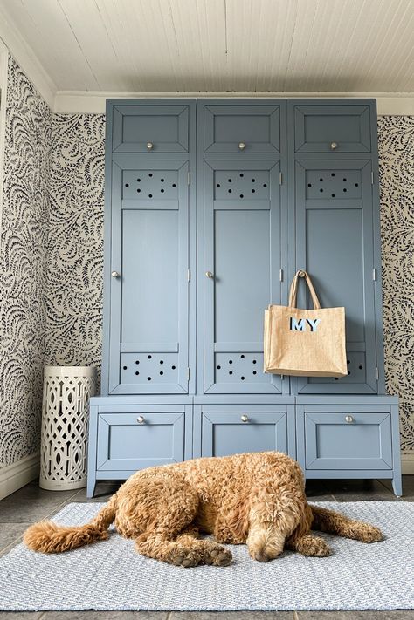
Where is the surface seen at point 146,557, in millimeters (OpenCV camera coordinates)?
(-189, 774, 1569)

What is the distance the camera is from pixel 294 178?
2719 mm

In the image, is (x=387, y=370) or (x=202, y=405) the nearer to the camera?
(x=202, y=405)

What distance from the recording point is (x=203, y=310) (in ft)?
8.70

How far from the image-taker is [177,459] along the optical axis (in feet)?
8.16

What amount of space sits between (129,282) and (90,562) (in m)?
1.47

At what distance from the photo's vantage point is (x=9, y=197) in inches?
99.6

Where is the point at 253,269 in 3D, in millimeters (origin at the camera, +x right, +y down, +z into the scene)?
(249, -219, 2682)

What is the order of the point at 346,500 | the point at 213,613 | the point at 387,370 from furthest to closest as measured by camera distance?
the point at 387,370 > the point at 346,500 > the point at 213,613

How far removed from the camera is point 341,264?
2678mm

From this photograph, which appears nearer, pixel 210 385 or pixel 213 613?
pixel 213 613

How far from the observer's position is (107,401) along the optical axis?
2.53 meters

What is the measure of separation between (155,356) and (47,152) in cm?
149

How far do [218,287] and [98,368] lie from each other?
97 cm

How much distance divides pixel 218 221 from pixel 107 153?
0.71 meters

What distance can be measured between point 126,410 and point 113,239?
0.91m

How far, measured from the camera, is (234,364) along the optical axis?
8.63ft

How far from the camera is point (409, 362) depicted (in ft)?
10.1

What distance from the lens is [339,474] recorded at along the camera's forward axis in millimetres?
2477

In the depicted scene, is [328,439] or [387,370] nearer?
[328,439]

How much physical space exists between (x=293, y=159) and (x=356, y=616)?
217 centimetres

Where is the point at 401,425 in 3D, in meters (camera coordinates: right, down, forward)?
(1.18, 0.70, 3.06)

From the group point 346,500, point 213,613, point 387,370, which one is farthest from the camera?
point 387,370
